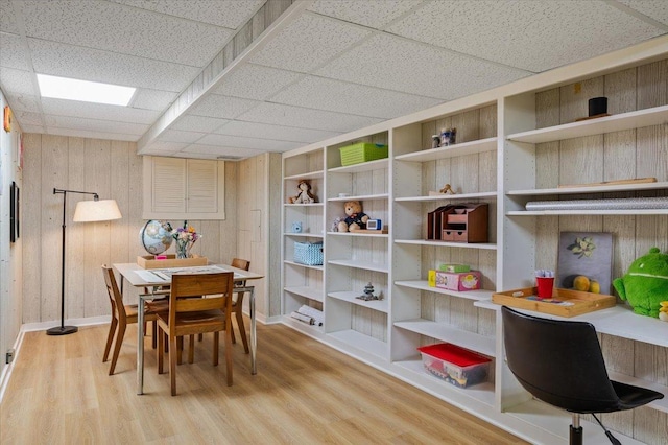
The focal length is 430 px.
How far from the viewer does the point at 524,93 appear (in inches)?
105

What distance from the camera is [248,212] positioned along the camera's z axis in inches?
231

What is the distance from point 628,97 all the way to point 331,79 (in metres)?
1.64

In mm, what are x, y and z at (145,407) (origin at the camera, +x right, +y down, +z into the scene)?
(-1286, 1265, 2939)

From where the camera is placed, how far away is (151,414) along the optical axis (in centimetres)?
285

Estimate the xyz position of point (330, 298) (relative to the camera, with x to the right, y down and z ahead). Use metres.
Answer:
(-0.04, 0.78, 4.46)

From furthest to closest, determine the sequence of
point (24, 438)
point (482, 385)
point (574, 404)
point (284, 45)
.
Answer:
point (482, 385) → point (24, 438) → point (284, 45) → point (574, 404)

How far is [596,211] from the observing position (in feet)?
7.09

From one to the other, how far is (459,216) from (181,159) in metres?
4.17

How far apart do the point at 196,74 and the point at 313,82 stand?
32.0 inches

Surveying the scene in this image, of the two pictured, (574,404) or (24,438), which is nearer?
(574,404)

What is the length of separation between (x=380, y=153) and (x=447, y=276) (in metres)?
1.39

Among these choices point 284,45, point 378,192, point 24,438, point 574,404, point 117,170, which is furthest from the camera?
point 117,170

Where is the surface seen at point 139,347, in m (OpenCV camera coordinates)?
(-1.46, 0.94, 3.24)

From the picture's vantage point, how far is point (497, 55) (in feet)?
7.15

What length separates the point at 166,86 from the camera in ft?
10.0

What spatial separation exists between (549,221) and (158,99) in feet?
9.89

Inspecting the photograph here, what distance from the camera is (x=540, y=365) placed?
1774mm

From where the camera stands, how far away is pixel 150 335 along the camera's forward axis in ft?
15.6

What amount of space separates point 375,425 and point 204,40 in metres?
2.46

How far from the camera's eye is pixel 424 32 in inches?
75.4

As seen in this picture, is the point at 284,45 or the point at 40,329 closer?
the point at 284,45
